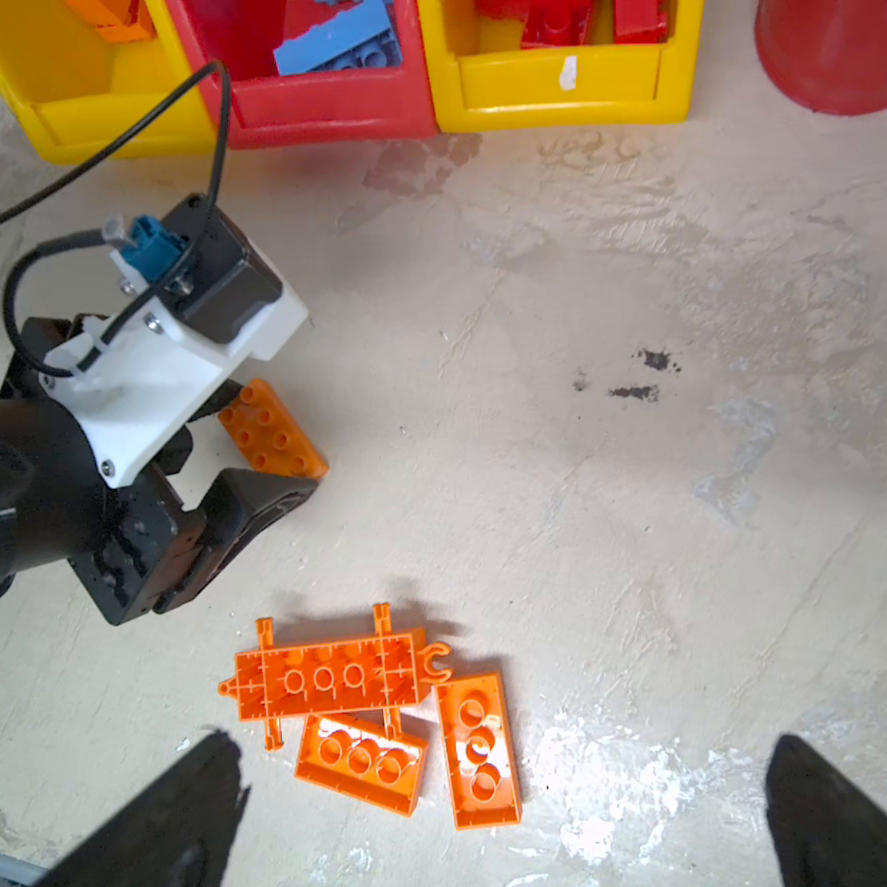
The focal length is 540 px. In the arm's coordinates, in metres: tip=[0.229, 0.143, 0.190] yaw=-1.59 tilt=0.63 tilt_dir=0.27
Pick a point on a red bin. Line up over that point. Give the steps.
Red bin: at (327, 109)
Where the gripper would land: (570, 632)
Error right in the image ~ -0.113 m
Error up in the image ~ 0.245 m
Image right, in the arm's axes = (cos(yaw), sin(yaw)) = (cos(-1.59), sin(-1.59)) = (-0.019, -1.000)
Image up, in the arm's axes = (-sin(yaw), cos(yaw)) = (1.000, -0.019)
Move = error right * image right + error up * image up = -0.113 * (-0.019, -1.000) + 0.245 * (1.000, -0.019) = (0.247, 0.108) m
New position = tip + move = (0.229, 0.143) + (0.247, 0.108) = (0.476, 0.251) m
Length of the move = sqrt(0.247**2 + 0.108**2) = 0.270 m
Lined up to begin with (within 0.02 m)? 0.270 >= 0.02, so no
